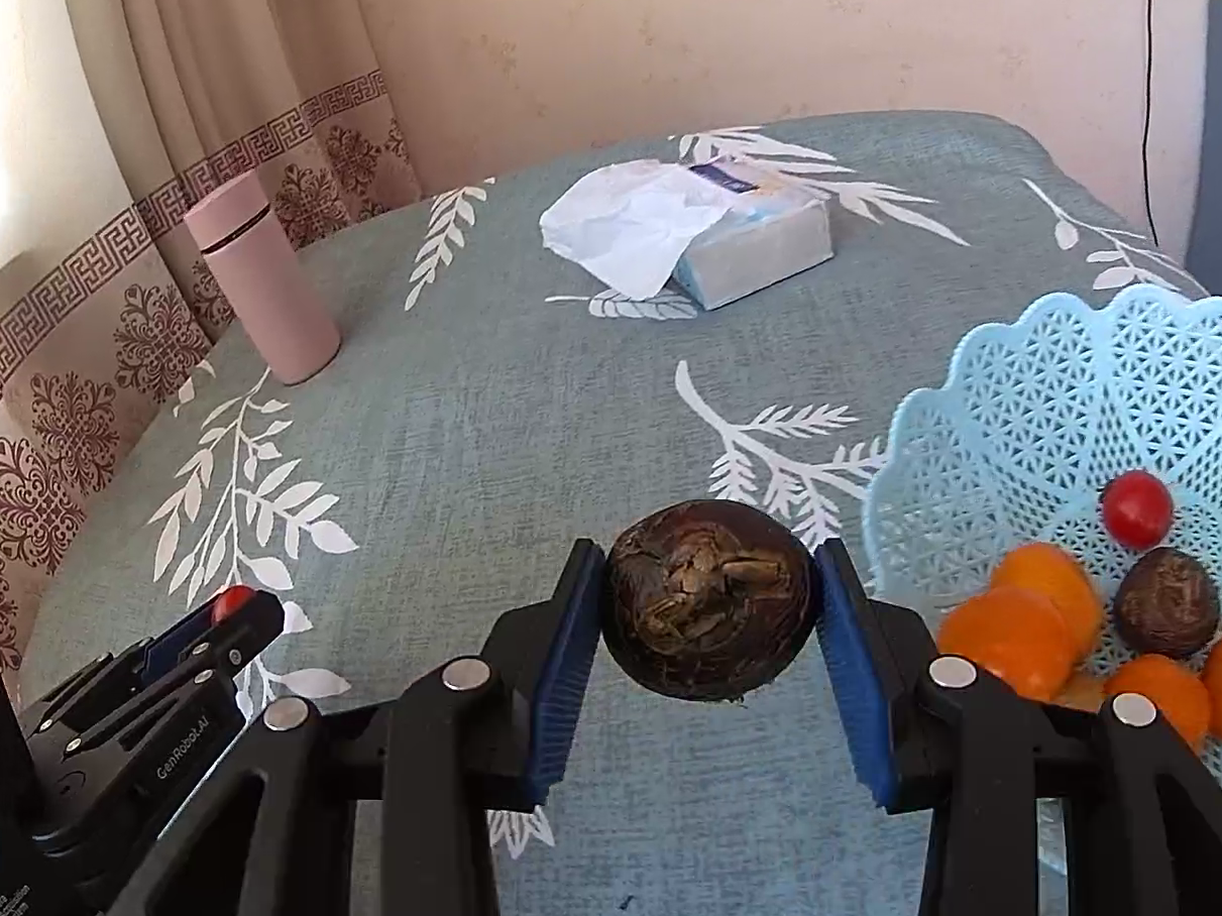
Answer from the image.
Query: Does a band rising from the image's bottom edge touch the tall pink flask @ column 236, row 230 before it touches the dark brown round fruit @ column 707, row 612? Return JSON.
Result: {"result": "no"}
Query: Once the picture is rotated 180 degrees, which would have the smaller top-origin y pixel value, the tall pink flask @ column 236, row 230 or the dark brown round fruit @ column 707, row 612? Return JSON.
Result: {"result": "the dark brown round fruit"}
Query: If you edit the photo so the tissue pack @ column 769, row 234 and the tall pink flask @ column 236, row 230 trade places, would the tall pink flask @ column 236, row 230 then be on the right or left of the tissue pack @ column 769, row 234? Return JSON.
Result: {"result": "right"}
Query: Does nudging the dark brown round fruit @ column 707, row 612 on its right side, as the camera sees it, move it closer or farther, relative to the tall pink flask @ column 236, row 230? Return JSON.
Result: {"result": "closer"}
